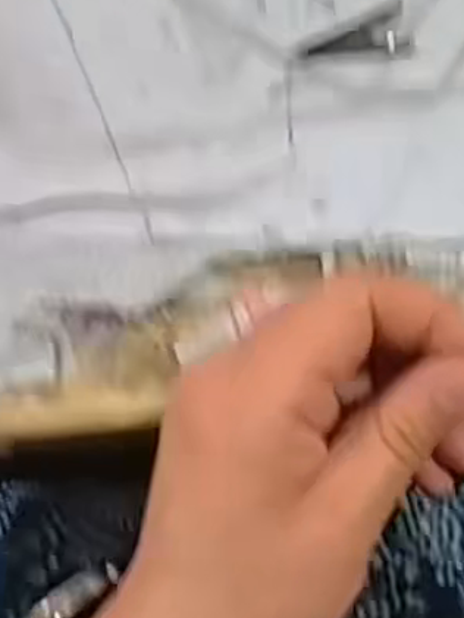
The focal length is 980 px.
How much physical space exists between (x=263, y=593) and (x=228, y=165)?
18.0cm

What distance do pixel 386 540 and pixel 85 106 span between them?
0.26 m

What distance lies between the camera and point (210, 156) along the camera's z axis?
1.169ft

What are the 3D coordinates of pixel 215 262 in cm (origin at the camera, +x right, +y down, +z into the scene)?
(-0.5, -1.6, 35.0)

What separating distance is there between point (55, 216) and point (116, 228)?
2.3 centimetres

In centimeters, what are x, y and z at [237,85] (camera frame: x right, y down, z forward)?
(0.3, -7.9, 36.2)

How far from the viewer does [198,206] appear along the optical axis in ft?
1.16

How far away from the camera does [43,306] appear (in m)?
0.36

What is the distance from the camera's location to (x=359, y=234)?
0.34 meters

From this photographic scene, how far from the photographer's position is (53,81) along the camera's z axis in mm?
378

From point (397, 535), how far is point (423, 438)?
26.9 cm

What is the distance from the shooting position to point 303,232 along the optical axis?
1.134 ft

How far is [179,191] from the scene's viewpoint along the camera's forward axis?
356 millimetres

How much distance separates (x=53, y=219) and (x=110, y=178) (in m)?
0.03

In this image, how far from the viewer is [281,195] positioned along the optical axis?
13.75 inches

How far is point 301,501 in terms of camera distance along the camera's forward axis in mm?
220

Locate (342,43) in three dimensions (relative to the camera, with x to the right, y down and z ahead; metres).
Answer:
(0.041, -0.095, 0.359)

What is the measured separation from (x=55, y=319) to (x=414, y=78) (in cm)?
15.3
